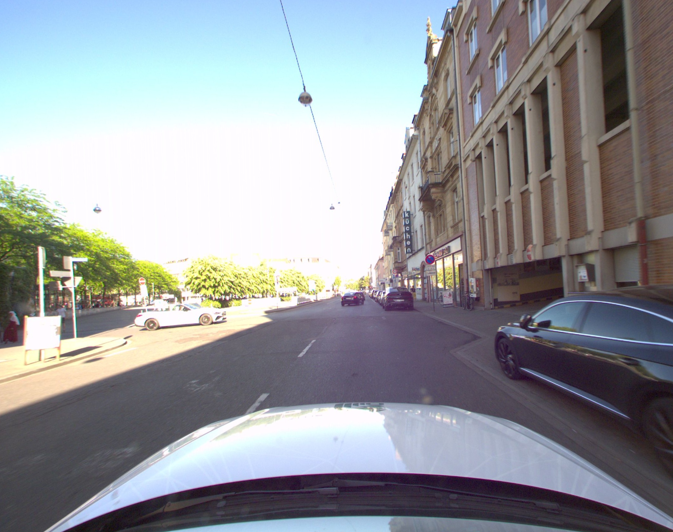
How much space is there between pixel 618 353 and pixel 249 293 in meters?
56.9

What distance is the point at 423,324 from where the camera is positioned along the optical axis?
12.1 meters

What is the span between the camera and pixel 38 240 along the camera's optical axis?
30.5 metres

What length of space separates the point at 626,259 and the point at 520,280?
8.87 m

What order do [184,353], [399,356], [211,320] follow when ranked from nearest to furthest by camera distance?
[399,356] → [184,353] → [211,320]

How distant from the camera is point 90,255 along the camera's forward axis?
45822mm

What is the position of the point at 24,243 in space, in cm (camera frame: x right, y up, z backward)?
(-2654, 175, -2804)

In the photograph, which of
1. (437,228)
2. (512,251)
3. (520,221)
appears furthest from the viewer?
(437,228)

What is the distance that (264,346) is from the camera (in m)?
8.85

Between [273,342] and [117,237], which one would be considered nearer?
[273,342]

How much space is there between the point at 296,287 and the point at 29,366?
177ft

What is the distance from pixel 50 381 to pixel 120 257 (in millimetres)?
60356

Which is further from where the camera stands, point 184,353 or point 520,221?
point 520,221

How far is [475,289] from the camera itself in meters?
16.0

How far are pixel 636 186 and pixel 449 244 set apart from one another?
47.3ft

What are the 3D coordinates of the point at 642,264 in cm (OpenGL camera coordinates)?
(670, 2, -630)

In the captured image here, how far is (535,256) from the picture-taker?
1038 cm

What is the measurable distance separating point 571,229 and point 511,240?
3788 millimetres

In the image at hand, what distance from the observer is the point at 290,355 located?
24.3 ft

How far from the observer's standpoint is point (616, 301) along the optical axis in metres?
2.88

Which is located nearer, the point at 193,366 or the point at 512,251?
the point at 193,366

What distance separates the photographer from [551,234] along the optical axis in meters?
10.0

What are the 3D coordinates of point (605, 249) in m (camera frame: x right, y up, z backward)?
(7.15, 0.43, -7.73)
